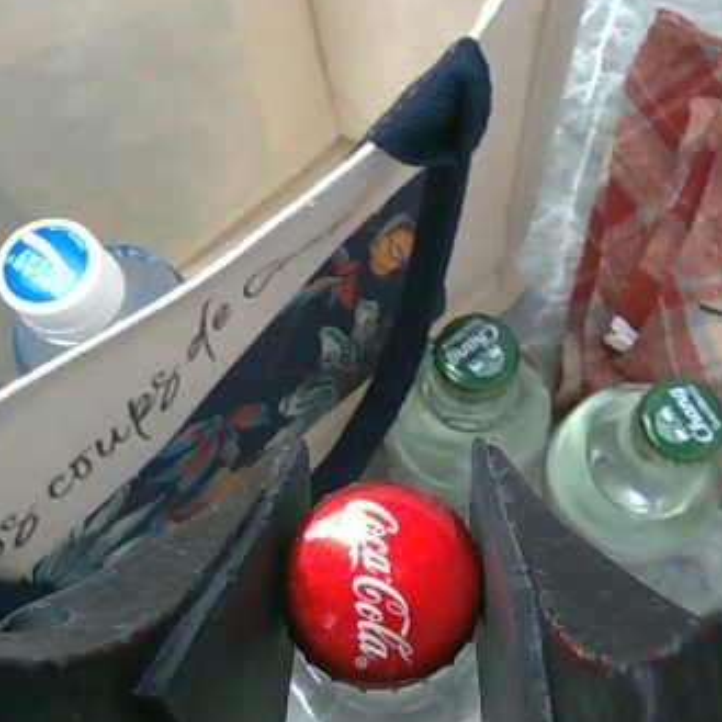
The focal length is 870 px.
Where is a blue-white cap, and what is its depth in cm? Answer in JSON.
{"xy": [58, 275], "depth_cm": 23.8}
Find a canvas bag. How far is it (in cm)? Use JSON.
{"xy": [154, 42], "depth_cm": 34.7}
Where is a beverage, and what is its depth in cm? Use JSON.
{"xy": [477, 389], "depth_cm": 26.7}
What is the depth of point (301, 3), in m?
0.386
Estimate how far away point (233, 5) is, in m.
0.354
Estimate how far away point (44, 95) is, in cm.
34.3
